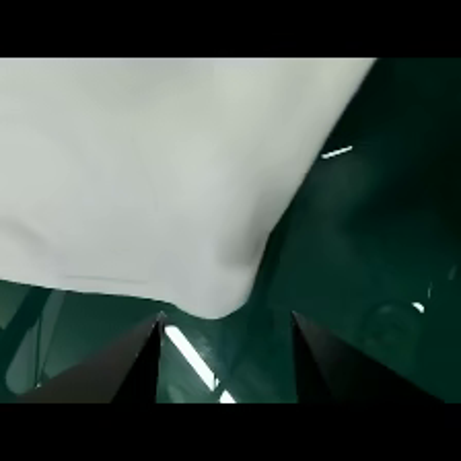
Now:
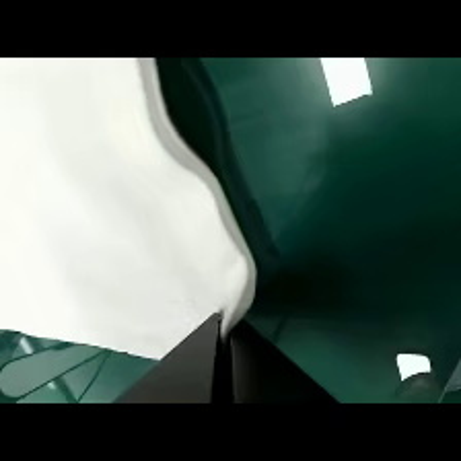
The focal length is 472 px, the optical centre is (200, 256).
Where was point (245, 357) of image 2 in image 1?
on the gripper
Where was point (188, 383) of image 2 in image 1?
on the gripper
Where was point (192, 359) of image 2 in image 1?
on the gripper
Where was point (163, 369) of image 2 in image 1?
on the gripper
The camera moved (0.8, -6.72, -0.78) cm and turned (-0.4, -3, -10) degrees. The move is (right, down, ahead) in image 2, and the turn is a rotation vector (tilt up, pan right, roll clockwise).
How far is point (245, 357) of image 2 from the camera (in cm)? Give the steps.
In image 1: it moves with the camera, so can't triangulate
Depth by eye ≈ 12.8 cm
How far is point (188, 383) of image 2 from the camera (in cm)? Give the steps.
In image 1: it moves with the camera, so can't triangulate
Depth by eye ≈ 11.2 cm
